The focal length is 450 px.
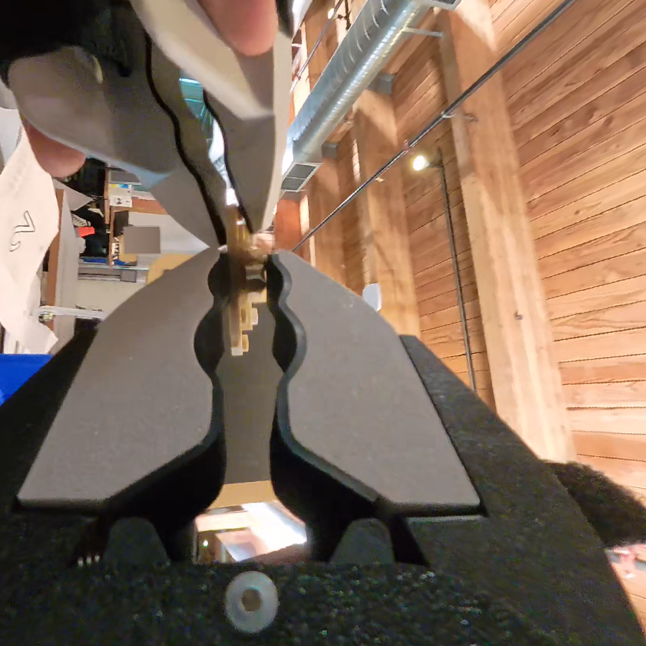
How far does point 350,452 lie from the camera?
0.074 m

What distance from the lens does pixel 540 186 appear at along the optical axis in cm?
308.5

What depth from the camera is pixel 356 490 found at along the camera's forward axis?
6.9 centimetres

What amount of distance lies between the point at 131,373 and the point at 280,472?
32mm

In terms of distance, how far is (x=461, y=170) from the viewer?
3.149 metres

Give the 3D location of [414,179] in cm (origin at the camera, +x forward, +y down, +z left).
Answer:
(423.2, -132.7, -77.0)

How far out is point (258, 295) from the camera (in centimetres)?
13.3

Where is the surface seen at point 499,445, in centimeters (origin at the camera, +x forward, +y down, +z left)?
(8.0, 1.9, -2.6)

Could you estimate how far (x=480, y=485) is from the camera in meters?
0.073

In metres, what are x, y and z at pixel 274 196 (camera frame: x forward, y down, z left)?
(0.133, -0.039, 0.016)

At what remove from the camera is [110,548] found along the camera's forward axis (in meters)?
0.056

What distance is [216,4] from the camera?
9.8 cm

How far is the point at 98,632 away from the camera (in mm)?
46
